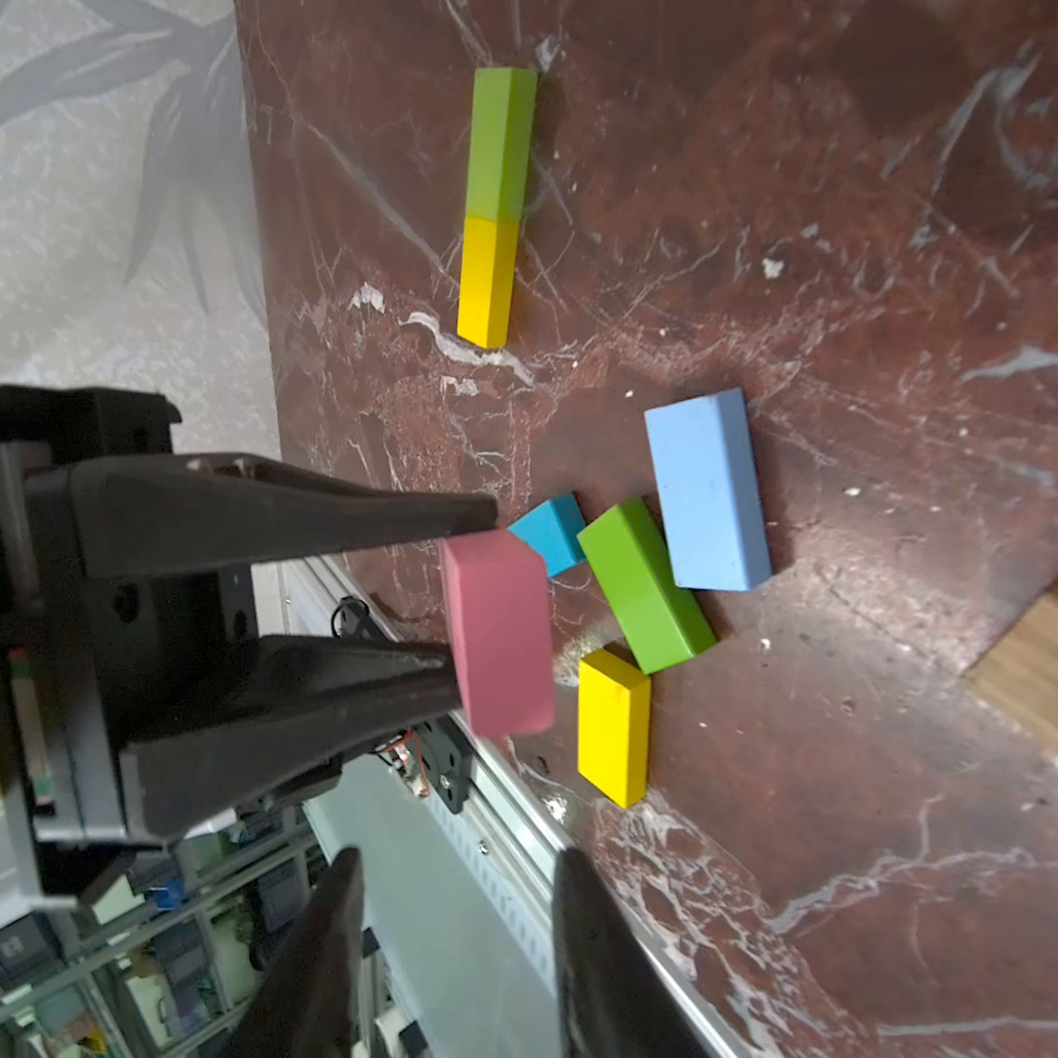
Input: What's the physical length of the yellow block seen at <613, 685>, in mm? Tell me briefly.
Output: I'd say 64 millimeters.
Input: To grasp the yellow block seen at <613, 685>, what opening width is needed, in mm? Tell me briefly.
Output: 33 millimeters wide.
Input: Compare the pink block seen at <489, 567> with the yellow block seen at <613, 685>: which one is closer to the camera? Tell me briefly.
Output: The nearer one is the pink block.
